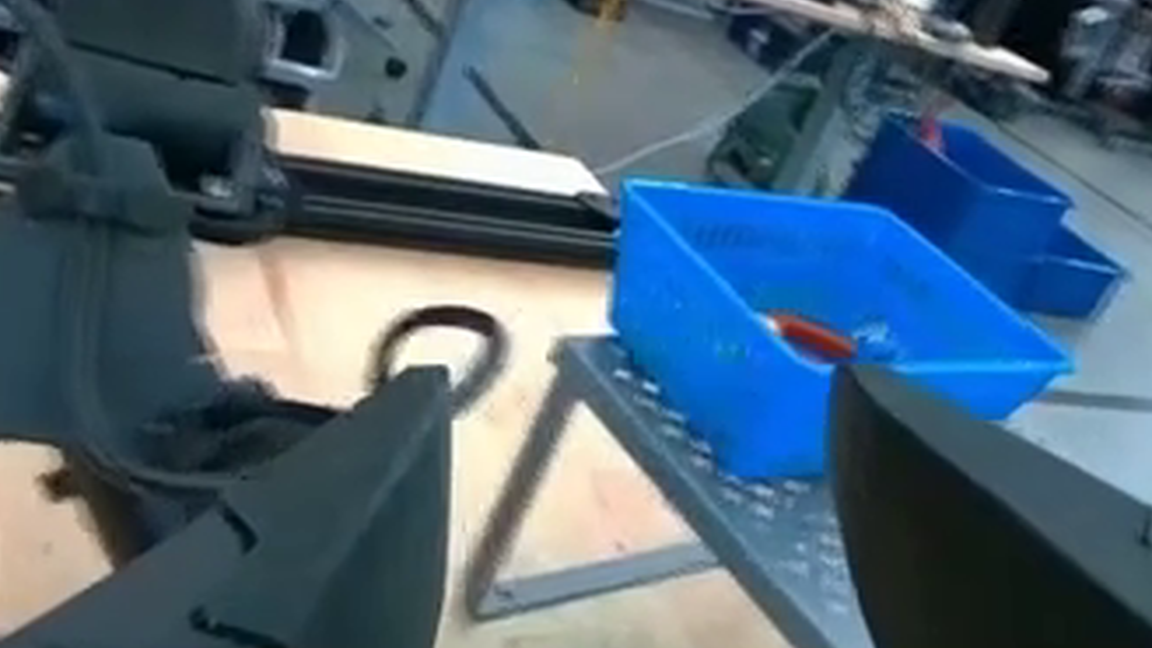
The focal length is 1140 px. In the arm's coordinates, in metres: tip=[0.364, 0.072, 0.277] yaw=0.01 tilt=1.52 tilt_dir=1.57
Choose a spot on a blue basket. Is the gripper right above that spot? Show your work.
Blue basket: at (922, 309)
Where the gripper would land: below the image
Error right in the image: about 0.197 m
Error up in the image: about 0.331 m
Image right, in the arm's axes = (cos(yaw), sin(yaw)) = (cos(0.01), sin(0.01)) = (1.000, 0.010)
Image up, in the arm's axes = (-sin(yaw), cos(yaw)) = (-0.010, 1.000)
Move = error right * image right + error up * image up = 0.197 * (1.000, 0.010) + 0.331 * (-0.010, 1.000) = (0.194, 0.333) m
New position = tip + move = (0.364, 0.072) + (0.194, 0.333) = (0.558, 0.405) m
Distance to move = sqrt(0.194^2 + 0.333^2) = 0.385 m
Lined up (within 0.02 m)? 0.385 >= 0.02, so no
